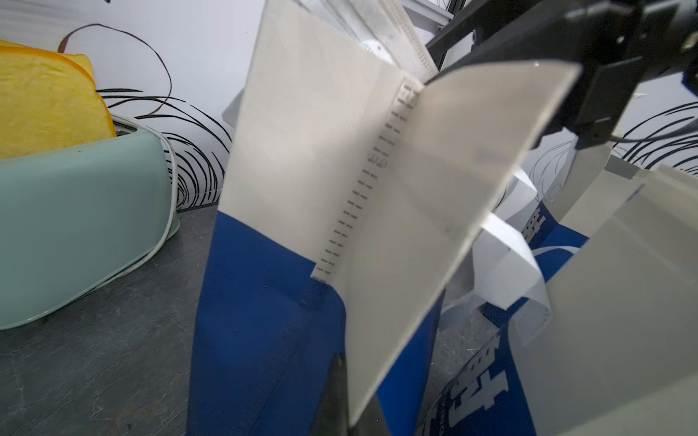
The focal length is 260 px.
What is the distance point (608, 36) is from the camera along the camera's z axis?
0.11 metres

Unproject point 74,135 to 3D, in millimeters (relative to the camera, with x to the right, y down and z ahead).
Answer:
(-297, -84, 273)

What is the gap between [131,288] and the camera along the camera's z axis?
33.6 centimetres

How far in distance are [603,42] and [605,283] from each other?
4.03 inches

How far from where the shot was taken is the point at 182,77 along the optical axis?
1.368 feet

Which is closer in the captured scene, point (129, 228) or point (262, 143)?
point (262, 143)

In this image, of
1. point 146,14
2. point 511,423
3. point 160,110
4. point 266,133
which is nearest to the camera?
point 266,133

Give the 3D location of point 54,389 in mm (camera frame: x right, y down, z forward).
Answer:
(-283, 154, 241)

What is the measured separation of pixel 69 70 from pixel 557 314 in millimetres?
454

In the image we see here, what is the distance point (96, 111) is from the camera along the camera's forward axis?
28.5 cm

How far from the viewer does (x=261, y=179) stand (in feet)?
0.31

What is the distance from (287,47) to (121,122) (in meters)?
0.37

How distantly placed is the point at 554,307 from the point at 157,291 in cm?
42.5

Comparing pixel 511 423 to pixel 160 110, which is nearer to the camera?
pixel 511 423

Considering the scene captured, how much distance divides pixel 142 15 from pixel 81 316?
1.235ft

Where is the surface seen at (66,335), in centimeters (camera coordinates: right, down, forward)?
(-31.1, 12.1, 27.7)

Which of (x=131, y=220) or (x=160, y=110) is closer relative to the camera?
(x=131, y=220)

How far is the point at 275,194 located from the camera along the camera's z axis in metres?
0.10

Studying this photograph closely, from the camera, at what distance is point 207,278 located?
108 mm

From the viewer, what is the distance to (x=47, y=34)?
1.004ft

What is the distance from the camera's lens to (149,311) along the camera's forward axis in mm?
319

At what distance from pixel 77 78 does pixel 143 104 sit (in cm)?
14.8

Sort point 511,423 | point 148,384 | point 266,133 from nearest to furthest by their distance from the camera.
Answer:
point 266,133, point 511,423, point 148,384
